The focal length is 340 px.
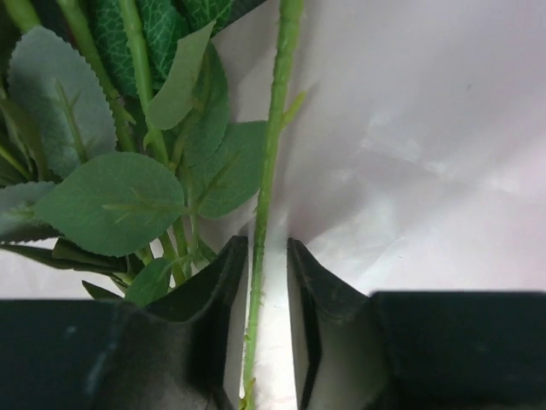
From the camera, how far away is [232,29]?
11.8 centimetres

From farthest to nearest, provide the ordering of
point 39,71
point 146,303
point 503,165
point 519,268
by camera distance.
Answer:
point 519,268
point 503,165
point 146,303
point 39,71

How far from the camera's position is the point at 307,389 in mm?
69

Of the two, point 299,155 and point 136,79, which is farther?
point 299,155

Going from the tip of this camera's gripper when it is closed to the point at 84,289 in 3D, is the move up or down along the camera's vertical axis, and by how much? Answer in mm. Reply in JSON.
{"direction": "down", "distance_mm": 26}

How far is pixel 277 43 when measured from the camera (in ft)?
0.384

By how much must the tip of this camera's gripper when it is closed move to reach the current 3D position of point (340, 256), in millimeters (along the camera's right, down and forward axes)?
(35, 5, 9)

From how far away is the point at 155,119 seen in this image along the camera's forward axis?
4.06 inches

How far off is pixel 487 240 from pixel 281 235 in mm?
93

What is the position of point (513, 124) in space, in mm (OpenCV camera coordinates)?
(92, -32, 127)

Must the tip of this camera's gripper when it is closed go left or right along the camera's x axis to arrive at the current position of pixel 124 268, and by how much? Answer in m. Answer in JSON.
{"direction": "left", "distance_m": 0.051}

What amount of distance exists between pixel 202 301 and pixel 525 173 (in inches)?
5.38

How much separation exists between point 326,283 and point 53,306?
0.072m

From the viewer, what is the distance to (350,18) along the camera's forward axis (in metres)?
0.115

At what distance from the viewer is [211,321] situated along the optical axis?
0.064 metres

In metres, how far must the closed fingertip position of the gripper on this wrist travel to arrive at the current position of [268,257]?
0.013

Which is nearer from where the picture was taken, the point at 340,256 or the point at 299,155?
the point at 299,155

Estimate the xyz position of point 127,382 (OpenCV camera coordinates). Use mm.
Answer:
(-14, 17, 32)

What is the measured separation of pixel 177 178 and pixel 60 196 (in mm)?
40

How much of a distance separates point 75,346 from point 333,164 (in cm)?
12.0

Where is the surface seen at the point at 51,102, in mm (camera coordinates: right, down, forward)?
(-59, -28, 88)

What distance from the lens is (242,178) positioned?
0.431 feet

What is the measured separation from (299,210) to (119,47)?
90 mm

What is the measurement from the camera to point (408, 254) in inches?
6.11

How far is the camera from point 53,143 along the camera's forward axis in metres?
0.092

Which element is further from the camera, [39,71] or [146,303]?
[146,303]

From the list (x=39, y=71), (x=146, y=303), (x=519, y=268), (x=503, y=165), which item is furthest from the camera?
(x=519, y=268)
